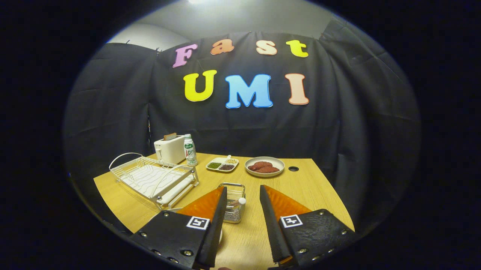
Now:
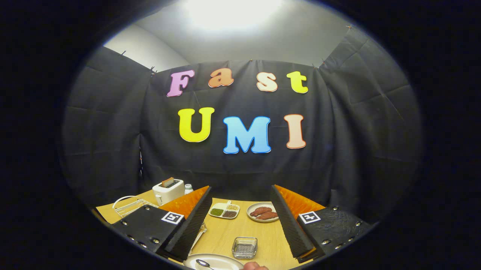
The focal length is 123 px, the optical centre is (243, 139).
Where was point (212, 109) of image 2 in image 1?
[214, 71]
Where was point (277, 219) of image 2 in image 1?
[277, 171]
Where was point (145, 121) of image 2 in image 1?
[152, 91]
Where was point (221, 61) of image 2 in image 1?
[222, 35]
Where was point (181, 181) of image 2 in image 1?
[183, 136]
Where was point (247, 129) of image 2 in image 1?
[248, 85]
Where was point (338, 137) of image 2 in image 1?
[342, 97]
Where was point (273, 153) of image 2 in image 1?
[275, 108]
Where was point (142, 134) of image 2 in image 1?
[150, 103]
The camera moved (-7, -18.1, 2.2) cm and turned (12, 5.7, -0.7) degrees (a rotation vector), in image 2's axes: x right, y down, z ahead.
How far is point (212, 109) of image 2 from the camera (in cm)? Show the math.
Match in image 1: (214, 71)
Lens distortion: too large to triangulate
Estimated depth ~ 88.0 cm
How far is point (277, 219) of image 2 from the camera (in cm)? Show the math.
Match in image 1: (277, 171)
Lens distortion: too large to triangulate
Estimated depth ~ 48.1 cm
